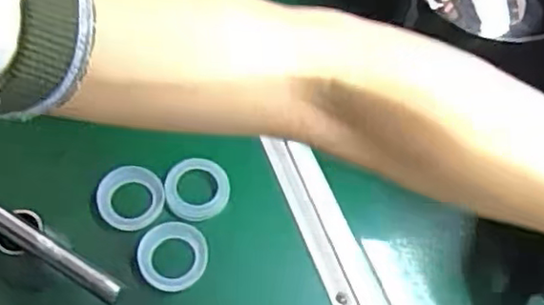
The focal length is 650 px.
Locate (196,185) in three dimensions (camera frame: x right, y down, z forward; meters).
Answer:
(-0.068, 0.030, 0.581)

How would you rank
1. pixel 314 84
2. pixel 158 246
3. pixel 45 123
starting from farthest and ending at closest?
pixel 45 123
pixel 158 246
pixel 314 84

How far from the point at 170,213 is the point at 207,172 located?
49 millimetres

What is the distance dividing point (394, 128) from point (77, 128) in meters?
0.41

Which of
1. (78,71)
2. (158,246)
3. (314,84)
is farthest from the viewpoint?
(158,246)

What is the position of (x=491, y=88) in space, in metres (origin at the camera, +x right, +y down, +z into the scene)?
(0.103, -0.030, 0.306)

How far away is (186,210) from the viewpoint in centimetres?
57.2

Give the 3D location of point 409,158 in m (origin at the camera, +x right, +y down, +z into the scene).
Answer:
(0.064, 0.003, 0.304)

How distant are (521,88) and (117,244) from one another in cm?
37.4

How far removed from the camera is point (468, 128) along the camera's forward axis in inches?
11.01

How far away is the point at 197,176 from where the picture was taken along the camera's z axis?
1.915 ft

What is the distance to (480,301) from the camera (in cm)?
55.0

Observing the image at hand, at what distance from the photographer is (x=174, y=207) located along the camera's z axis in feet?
1.89

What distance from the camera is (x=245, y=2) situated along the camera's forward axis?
0.912ft

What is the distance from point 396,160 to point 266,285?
0.28 meters

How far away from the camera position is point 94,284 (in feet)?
1.55

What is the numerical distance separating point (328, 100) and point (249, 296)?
0.32 m

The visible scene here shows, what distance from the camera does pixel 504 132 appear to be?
0.31 meters

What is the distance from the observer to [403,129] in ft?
0.94

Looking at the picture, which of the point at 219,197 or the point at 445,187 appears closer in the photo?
the point at 445,187

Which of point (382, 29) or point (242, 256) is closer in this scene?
point (382, 29)

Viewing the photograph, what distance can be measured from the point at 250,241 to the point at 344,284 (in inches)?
3.51

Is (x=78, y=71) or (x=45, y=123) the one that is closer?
(x=78, y=71)
